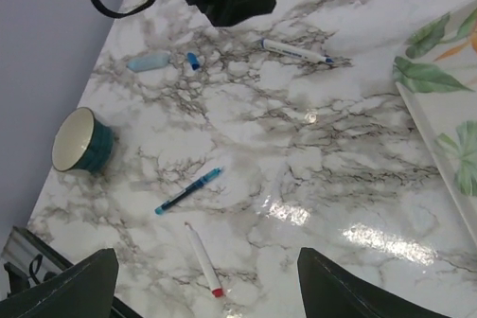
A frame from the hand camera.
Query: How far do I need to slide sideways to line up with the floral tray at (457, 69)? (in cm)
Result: Right 23.1 centimeters.
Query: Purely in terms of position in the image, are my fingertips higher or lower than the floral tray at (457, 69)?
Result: Lower.
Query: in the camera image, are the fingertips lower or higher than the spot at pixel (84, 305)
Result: Higher.
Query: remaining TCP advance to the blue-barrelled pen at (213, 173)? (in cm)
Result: Approx. 26.7 centimeters.
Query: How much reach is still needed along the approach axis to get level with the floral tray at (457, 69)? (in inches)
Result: Approx. 9.4 inches.
